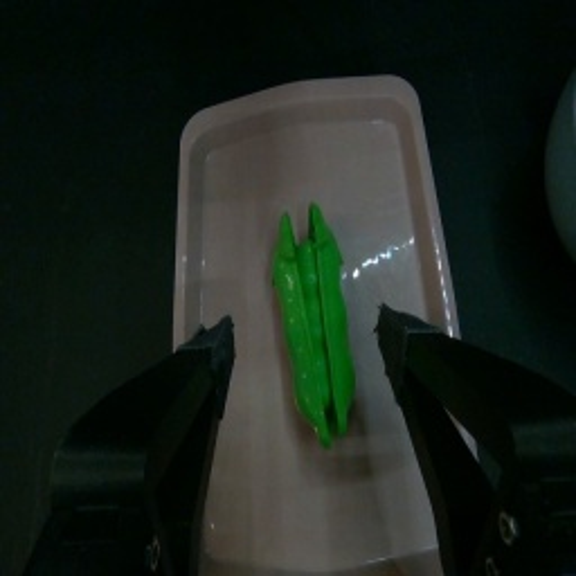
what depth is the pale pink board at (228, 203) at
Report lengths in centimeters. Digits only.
21
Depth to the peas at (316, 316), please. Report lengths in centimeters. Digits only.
17
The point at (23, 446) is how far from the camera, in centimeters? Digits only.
18
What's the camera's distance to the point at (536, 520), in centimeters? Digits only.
7
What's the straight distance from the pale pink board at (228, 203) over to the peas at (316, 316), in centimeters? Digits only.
8
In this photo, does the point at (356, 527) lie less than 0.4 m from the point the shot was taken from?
Yes
